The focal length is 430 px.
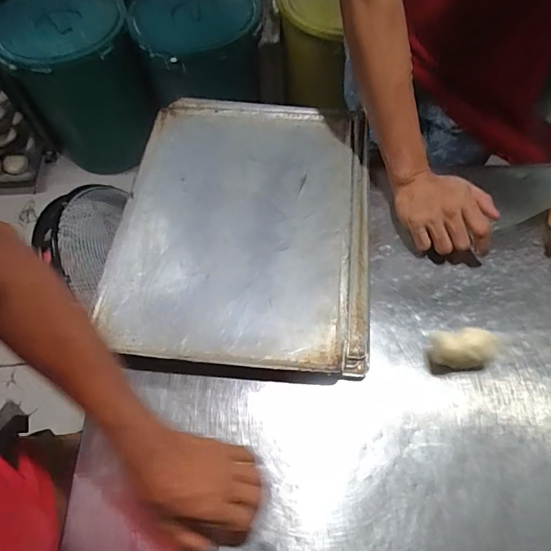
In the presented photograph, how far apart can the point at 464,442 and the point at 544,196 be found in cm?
43.2

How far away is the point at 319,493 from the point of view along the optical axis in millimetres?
477

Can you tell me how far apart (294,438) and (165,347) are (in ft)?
0.630

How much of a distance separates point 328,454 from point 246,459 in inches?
4.20

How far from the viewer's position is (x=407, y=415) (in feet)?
1.699

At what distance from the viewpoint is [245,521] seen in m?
0.418

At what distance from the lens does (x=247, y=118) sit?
2.369ft

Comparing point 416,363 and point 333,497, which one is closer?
point 333,497

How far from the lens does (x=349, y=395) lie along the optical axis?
53.0 cm

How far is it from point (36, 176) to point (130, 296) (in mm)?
1389

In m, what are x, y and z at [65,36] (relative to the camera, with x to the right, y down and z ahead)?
(-0.637, -0.720, 1.294)

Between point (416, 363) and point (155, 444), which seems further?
point (416, 363)

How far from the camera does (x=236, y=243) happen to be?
2.010 feet

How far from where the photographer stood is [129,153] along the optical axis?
5.193 ft

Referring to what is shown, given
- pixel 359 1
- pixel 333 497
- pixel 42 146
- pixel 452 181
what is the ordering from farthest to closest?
pixel 42 146 > pixel 452 181 > pixel 359 1 > pixel 333 497

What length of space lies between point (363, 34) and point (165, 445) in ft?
1.807

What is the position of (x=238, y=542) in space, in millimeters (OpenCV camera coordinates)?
(-39, 282, 442)

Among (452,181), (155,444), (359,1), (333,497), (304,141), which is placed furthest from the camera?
(304,141)

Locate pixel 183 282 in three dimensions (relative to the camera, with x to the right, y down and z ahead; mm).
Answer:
(-128, 10, 590)

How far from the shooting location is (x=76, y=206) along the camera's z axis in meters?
1.057

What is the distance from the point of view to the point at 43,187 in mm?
1637

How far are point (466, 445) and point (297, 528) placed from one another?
0.218 meters
